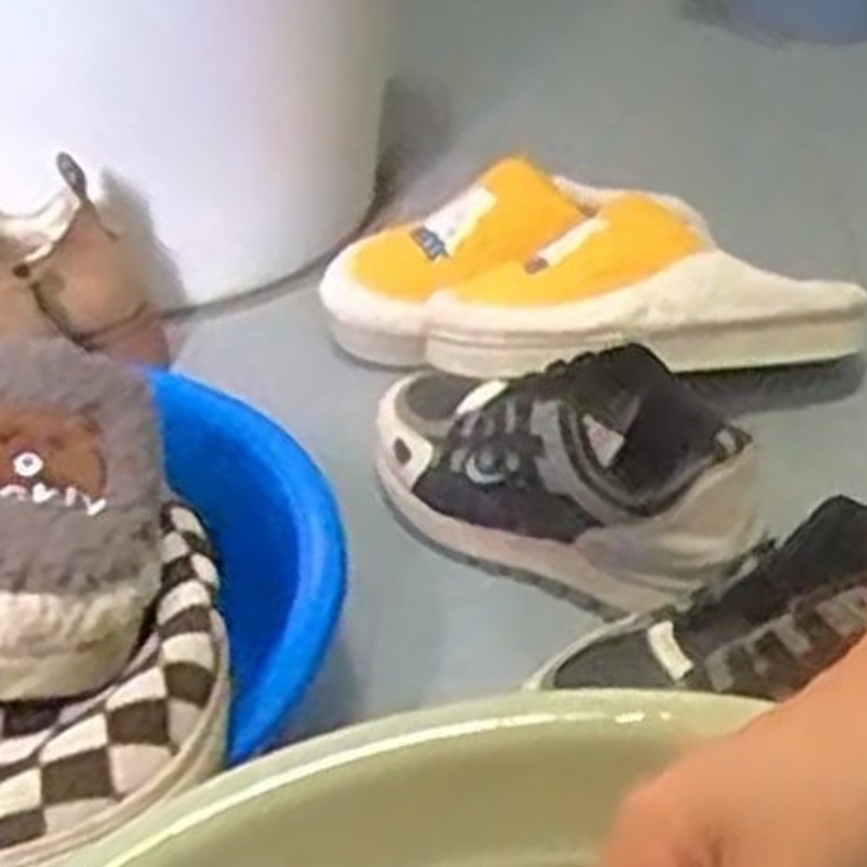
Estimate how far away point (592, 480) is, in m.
0.715
